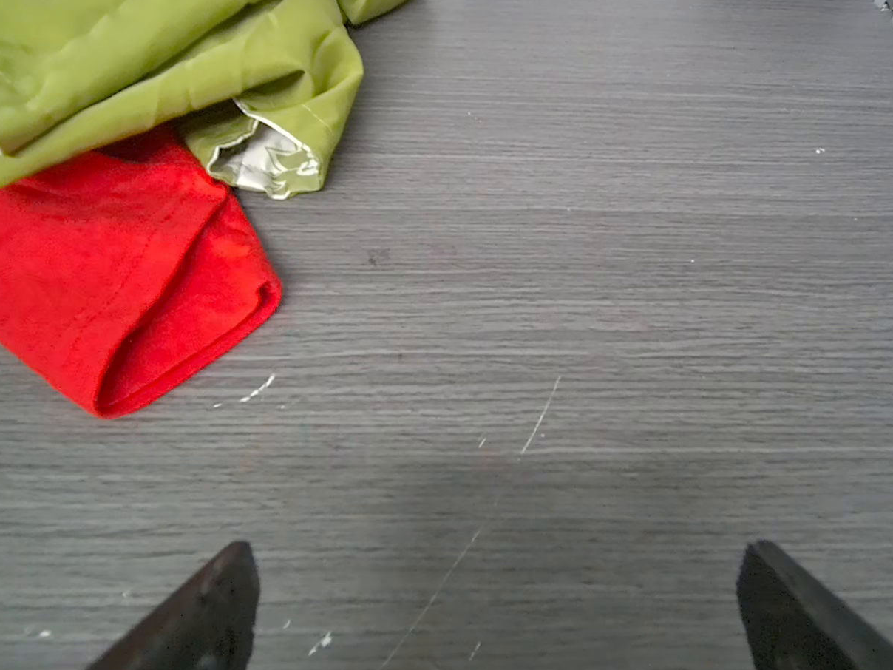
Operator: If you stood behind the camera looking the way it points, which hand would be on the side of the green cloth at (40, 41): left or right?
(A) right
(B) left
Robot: B
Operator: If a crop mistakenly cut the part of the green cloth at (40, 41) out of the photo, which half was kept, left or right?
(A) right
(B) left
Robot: A
